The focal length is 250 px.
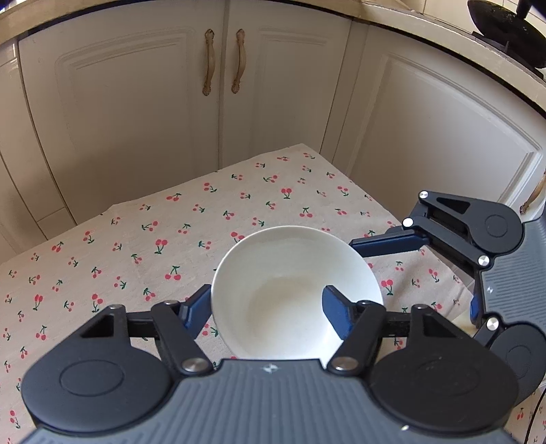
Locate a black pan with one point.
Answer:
(502,30)

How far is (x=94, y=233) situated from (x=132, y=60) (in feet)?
1.007

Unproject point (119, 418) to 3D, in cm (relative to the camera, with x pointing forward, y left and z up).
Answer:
(3.4, 3.0, -3.8)

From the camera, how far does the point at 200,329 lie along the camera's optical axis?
0.116 metres

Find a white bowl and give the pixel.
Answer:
[290, 283]

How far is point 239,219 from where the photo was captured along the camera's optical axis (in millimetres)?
257

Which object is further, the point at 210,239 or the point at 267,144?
the point at 267,144

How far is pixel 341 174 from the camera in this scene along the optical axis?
1.080ft

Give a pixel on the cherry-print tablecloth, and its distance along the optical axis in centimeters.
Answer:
(143, 246), 22.1 centimeters

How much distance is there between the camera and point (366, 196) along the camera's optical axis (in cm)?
30.6

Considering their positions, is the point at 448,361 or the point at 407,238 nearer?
the point at 448,361

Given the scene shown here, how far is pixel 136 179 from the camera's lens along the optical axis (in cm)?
48.3

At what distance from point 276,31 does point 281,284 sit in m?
0.520

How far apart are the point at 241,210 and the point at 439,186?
537 mm

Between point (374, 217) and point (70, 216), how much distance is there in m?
0.564

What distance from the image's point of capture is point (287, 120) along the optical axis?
635mm

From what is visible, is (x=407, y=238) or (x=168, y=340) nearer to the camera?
(x=168, y=340)

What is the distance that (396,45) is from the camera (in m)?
0.443

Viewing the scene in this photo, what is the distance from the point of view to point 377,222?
275 millimetres

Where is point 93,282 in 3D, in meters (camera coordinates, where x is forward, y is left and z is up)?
(0.188, 0.161, -0.049)
